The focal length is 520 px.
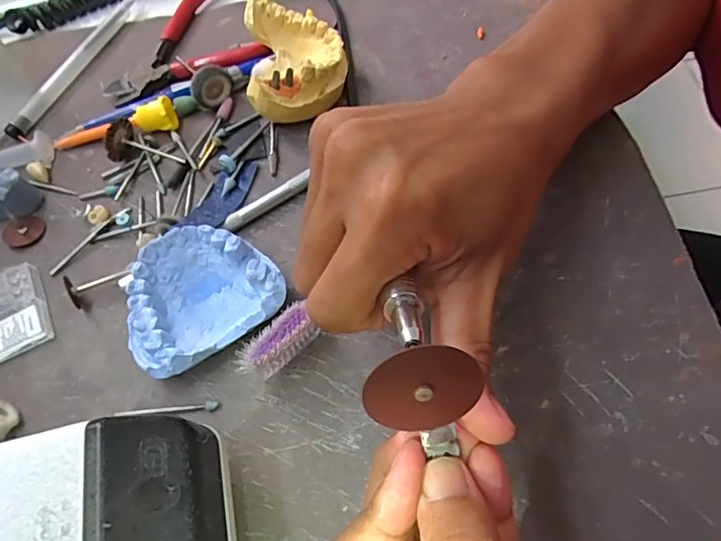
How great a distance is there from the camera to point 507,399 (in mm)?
219

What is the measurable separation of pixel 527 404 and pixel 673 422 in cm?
5.9

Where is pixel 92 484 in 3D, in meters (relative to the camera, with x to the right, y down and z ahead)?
(-0.079, 0.063, 0.155)

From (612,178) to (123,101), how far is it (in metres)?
0.28

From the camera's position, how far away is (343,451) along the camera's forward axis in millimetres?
216

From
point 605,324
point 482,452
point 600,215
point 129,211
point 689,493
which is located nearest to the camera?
point 482,452

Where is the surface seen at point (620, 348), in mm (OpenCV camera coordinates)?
(115, 35, 224)

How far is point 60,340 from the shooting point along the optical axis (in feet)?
0.84

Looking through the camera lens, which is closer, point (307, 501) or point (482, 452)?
point (482, 452)

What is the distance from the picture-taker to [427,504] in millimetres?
144

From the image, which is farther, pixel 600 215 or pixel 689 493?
pixel 600 215

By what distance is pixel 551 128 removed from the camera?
21.3 centimetres

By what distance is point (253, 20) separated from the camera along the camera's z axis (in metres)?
0.30

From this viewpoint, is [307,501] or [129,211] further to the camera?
[129,211]

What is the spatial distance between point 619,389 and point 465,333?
97 mm

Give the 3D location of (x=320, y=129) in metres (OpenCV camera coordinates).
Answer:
(-0.014, -0.049, 0.183)

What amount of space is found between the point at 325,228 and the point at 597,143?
0.591 feet

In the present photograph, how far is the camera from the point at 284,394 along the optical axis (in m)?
0.23

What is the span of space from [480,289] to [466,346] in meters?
0.02

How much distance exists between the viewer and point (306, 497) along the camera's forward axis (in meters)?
0.21

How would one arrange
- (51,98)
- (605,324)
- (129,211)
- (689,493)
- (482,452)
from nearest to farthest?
(482,452), (689,493), (605,324), (129,211), (51,98)

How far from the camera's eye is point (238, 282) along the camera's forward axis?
24.3 centimetres

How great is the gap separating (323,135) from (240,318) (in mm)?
98
